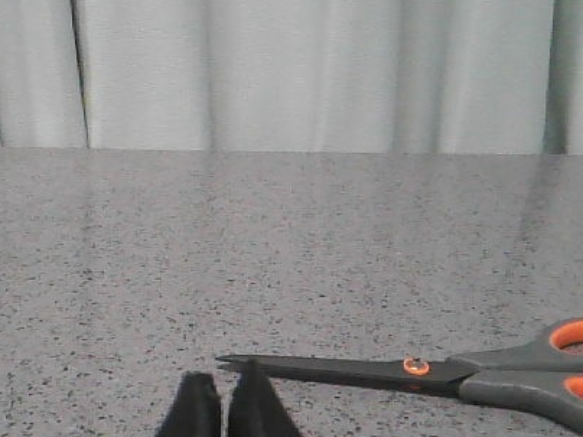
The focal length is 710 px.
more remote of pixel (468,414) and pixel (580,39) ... pixel (580,39)
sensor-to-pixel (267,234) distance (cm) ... 44.1
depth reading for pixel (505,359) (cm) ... 30.7
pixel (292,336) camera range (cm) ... 32.6
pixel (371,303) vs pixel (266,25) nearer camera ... pixel (371,303)
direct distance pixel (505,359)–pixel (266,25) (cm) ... 38.3
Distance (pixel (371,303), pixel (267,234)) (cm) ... 10.0
